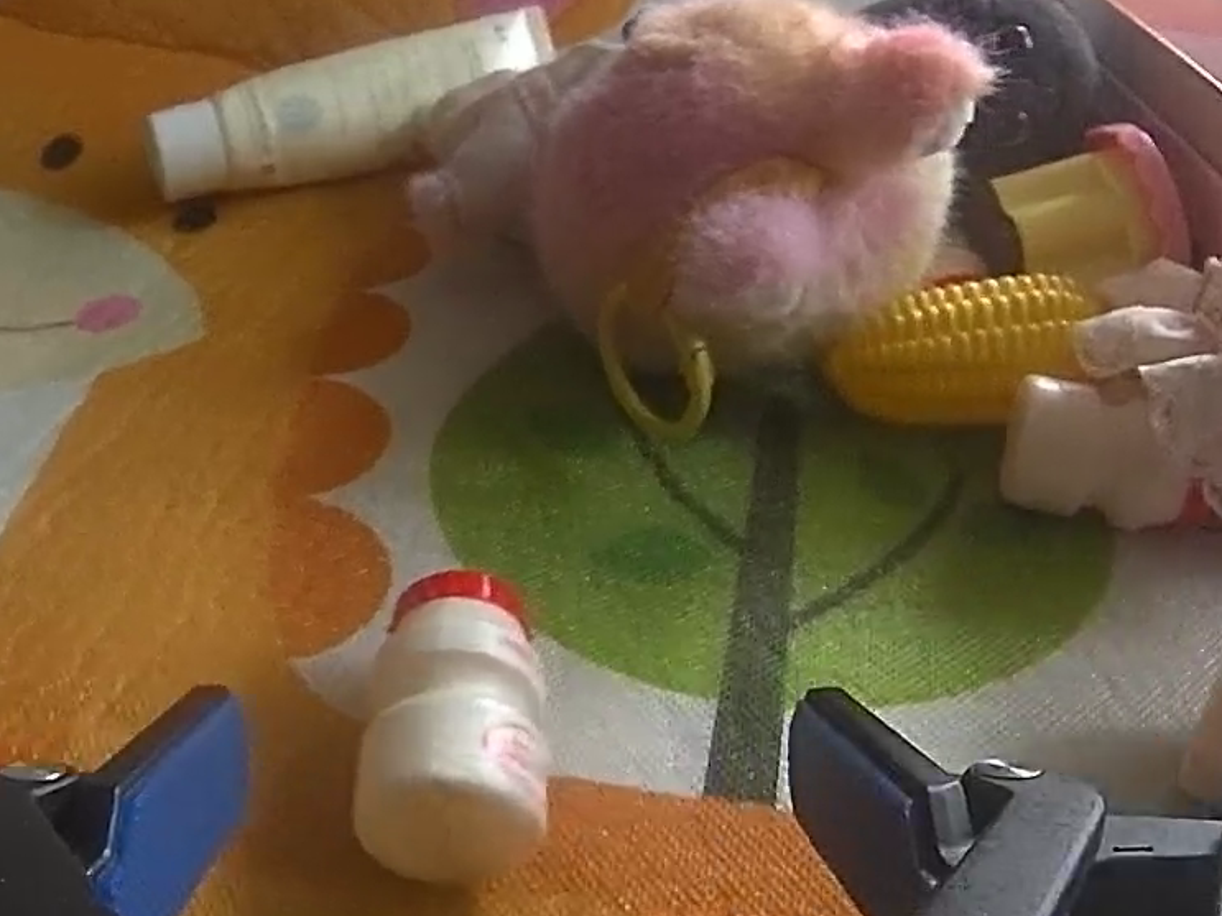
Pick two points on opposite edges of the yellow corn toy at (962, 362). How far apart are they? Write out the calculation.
Real size ~ 3.0 cm
Edge pixels: (954, 283), (970, 425)
Apparent size = sqrt((970 - 954)**2 + (425 - 283)**2) = 143 px
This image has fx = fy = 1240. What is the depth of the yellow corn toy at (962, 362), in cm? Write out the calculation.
Depth = focal length * real size / apparent size = 1240 * 3.0 / 143 = 26.0 cm
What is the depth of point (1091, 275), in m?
0.255
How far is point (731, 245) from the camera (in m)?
0.204
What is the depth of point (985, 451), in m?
0.250
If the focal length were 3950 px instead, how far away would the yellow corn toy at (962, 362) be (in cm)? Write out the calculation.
Depth = focal length * real size / apparent size = 3950 * 3.0 / 143 = 82.9 cm
